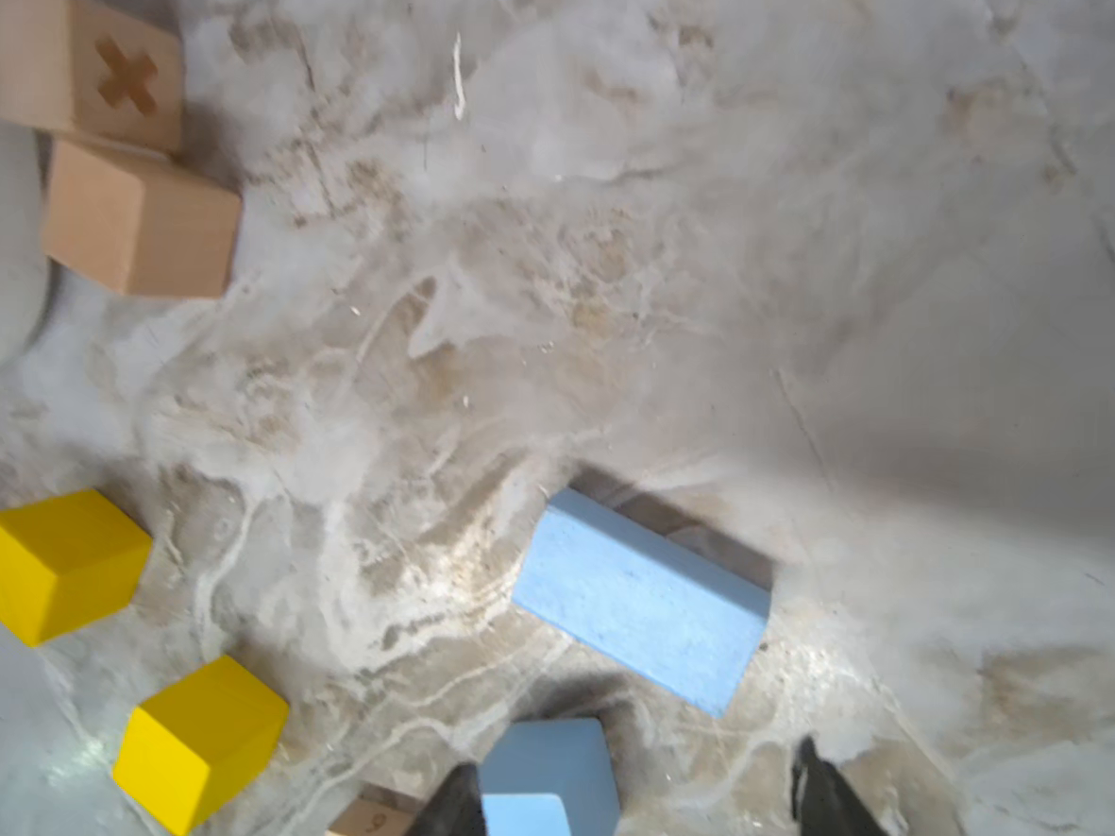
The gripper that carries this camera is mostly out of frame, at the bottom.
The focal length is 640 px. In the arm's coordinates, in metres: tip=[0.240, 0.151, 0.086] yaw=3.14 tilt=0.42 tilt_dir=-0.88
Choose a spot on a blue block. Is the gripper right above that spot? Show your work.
Blue block: at (648, 602)
Where the gripper would land: (715, 627)
Gap right in the picture ≈ -0.017 m
Gap up in the picture ≈ 0.004 m
Picture right, in the arm's axes = (cos(yaw), sin(yaw)) = (cos(3.14), sin(3.14)) = (-1.000, 0.002)
Picture up, in the arm's axes = (-sin(yaw), cos(yaw)) = (-0.002, -1.000)
Move = gap right × picture right + gap up × picture up = -0.017 × (-1.000, 0.002) + 0.004 × (-0.002, -1.000) = (0.017, -0.004) m
New position = tip + move = (0.240, 0.151) + (0.017, -0.004) = (0.257, 0.147) m
Length of the move = √(0.017² + (-0.004)²) = 0.017 m
Lined up (within 0.02 m)? 0.017 < 0.02, so yes
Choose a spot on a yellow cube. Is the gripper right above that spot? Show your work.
Yellow cube: at (200, 736)
Where the gripper would land: (715, 627)
Gap right in the picture ≈ -0.150 m
Gap up in the picture ≈ -0.046 m
Picture right, in the arm's axes = (cos(yaw), sin(yaw)) = (cos(3.14), sin(3.14)) = (-1.000, 0.002)
Picture up, in the arm's axes = (-sin(yaw), cos(yaw)) = (-0.002, -1.000)
Move = gap right × picture right + gap up × picture up = -0.150 × (-1.000, 0.002) + (-0.046) × (-0.002, -1.000) = (0.150, 0.046) m
New position = tip + move = (0.240, 0.151) + (0.150, 0.046) = (0.390, 0.197) m
Length of the move = √(0.150² + 0.046²) = 0.157 m
Lined up (within 0.02 m)? 0.157 ≥ 0.02, so no
